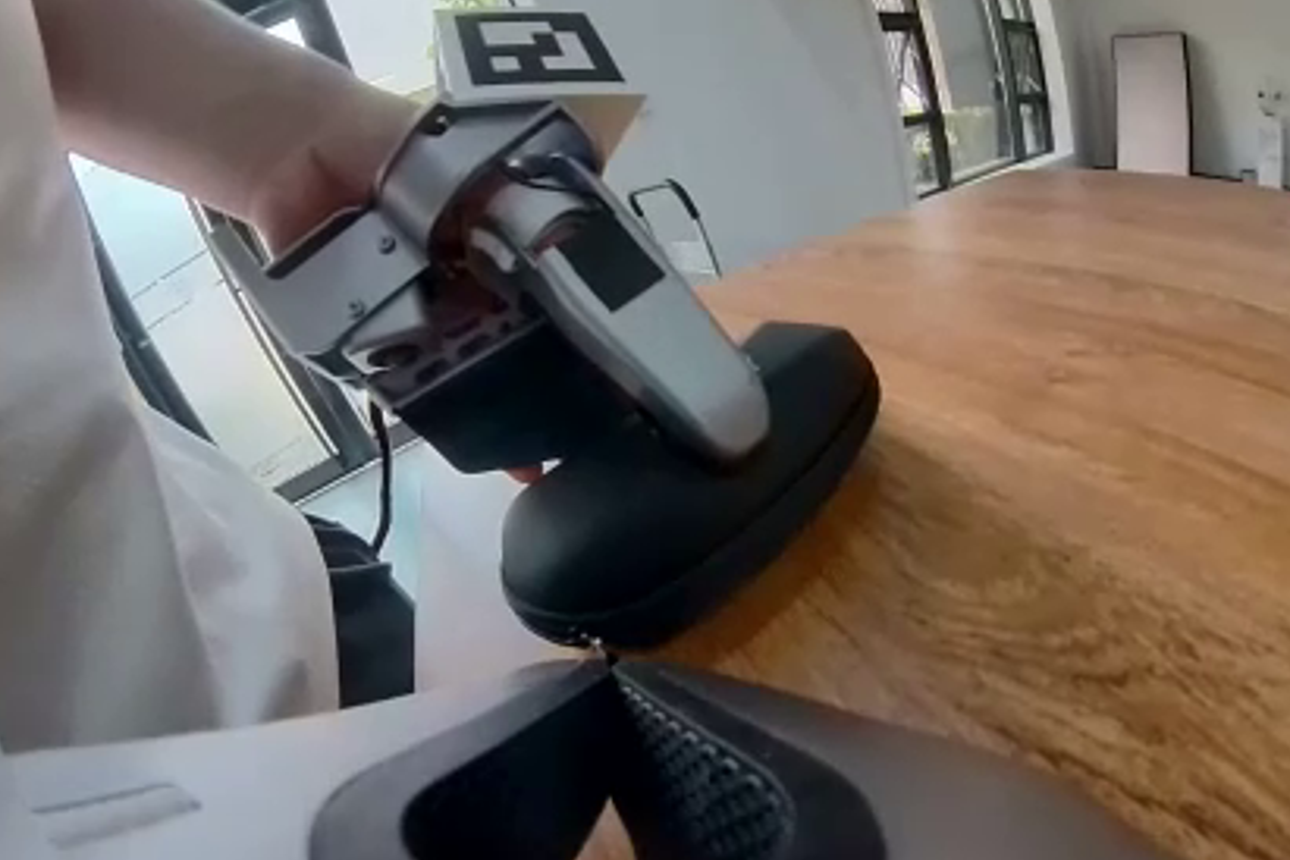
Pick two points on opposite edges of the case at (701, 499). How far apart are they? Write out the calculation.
Physical size: about 5.4 cm
Endpoints: (645, 417), (753, 575)
Apparent size = sqrt((753 - 645)^2 + (575 - 417)^2) = 191 px
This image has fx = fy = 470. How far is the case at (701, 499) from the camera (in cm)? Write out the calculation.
Distance from the camera = focal length * physical size / apparent size = 470 * 5.4 / 191 = 13.3 cm
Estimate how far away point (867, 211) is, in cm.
266.1
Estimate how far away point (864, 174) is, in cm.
257.0
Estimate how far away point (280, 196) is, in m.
0.13
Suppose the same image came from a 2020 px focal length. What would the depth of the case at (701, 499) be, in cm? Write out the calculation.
Distance from the camera = focal length * physical size / apparent size = 2020 * 5.4 / 191 = 57.1 cm
